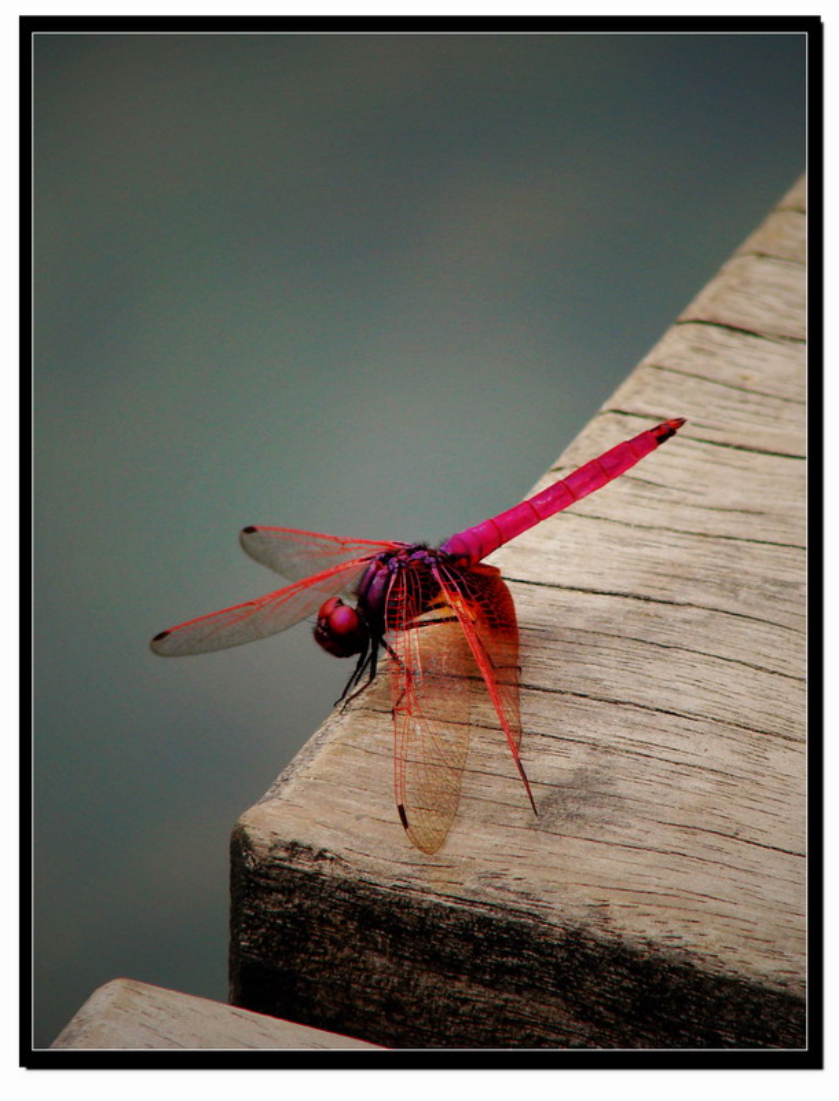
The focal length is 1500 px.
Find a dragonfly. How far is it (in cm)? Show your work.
Pixel: (411, 628)
Edge pixels: (156, 653), (684, 421)
Apparent size = sqrt((684 - 156)^2 + (653 - 421)^2) = 577 px
Real size ≈ 6.0 cm
Distance = focal length * real size / apparent size = 1500 * 6.0 / 577 = 15.6 cm
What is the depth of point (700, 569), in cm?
16.9
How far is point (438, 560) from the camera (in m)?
0.159
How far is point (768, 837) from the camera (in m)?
0.136
